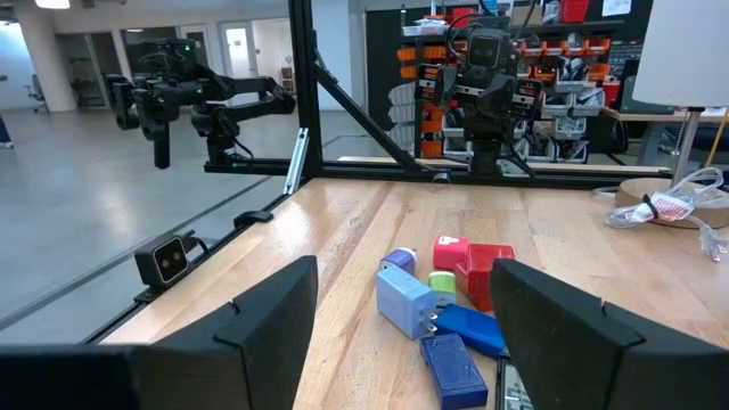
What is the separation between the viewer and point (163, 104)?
0.672m

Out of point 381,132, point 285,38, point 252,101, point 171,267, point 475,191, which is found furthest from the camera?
point 285,38

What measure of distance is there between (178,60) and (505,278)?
2.597ft

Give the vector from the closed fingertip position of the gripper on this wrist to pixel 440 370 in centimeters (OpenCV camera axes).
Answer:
(4.6, 10.7, 17.1)

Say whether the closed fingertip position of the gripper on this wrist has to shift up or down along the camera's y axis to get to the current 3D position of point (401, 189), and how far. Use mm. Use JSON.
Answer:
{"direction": "up", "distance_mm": 51}

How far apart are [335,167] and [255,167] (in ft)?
0.628

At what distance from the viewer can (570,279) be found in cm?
41.2

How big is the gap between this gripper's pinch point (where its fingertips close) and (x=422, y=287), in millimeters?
236

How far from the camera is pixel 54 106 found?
443.6 cm

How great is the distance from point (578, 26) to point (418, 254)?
6.632ft

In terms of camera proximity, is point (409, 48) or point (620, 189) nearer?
point (620, 189)

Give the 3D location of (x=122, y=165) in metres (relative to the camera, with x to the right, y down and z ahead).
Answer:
(-2.713, -0.454, 4.064)

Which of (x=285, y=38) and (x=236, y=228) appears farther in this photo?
(x=285, y=38)

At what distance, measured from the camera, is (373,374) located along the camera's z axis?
30.0 centimetres

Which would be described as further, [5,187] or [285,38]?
[285,38]

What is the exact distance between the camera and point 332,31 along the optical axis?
4.756 meters

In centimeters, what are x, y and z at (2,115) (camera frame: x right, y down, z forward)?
(-446.5, -111.7, 448.9)

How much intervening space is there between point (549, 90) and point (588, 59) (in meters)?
0.228

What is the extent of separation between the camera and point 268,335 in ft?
0.224

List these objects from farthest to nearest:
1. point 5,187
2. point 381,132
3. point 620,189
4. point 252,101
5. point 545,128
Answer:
point 5,187 > point 545,128 > point 252,101 > point 381,132 > point 620,189

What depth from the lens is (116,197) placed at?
318.9 cm

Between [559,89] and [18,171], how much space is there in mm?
5279

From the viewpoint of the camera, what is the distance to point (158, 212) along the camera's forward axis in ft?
9.431

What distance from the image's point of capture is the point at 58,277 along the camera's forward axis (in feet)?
6.818

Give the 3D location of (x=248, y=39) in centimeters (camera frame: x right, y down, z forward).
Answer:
(-147.5, -210.3, 460.5)

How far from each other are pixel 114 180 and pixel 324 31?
3.053 meters

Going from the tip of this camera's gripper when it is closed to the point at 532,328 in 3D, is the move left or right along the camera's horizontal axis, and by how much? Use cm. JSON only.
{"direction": "right", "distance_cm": 2.7}
